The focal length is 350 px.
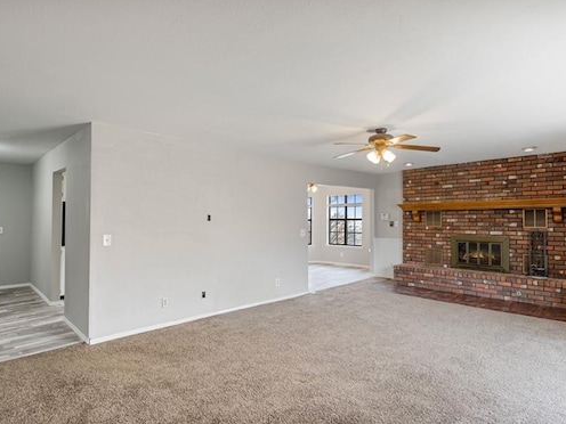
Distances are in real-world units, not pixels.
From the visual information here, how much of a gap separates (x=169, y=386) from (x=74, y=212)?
99.9 inches

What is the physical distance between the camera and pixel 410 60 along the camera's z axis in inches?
90.8

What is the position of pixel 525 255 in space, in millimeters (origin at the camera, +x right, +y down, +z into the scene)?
(4194, 760, 6000)

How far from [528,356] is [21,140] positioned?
21.5 feet

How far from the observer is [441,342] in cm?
384

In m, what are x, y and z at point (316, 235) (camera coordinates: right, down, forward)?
(1.06, 0.74, 10.96)

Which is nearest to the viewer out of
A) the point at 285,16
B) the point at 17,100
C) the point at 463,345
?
the point at 285,16

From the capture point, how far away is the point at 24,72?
248 centimetres

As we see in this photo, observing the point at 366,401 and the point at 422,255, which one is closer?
the point at 366,401

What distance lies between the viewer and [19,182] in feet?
22.1

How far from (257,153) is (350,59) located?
3.27m

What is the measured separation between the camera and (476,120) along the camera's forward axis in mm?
3674

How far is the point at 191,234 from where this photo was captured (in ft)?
15.4

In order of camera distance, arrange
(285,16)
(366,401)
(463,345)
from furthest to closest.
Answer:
(463,345), (366,401), (285,16)

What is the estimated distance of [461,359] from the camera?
3.38 meters

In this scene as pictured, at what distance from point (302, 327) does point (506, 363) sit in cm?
215

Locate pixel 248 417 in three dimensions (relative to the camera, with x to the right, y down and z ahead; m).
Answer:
(-0.24, 1.41, 2.39)

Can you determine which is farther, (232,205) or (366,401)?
(232,205)

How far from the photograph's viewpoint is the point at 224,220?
5.12 meters

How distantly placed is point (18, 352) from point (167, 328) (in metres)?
1.46

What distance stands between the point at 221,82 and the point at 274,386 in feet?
8.06

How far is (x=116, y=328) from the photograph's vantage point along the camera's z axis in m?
3.96

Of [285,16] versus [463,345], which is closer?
[285,16]
